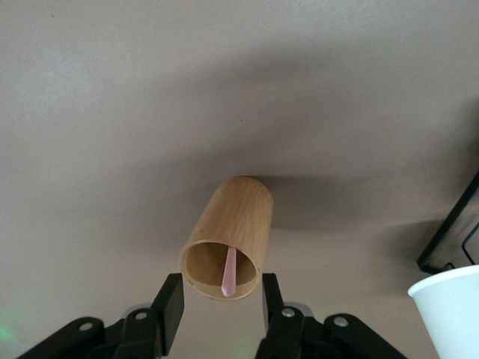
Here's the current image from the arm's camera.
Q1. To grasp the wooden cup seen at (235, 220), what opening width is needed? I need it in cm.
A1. 7.6

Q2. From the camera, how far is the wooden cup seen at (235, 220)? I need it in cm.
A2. 29.0

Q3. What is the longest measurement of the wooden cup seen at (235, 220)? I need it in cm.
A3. 14.3

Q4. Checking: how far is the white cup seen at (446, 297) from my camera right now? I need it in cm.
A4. 25.3

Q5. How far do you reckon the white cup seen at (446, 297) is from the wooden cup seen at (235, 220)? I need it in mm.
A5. 201

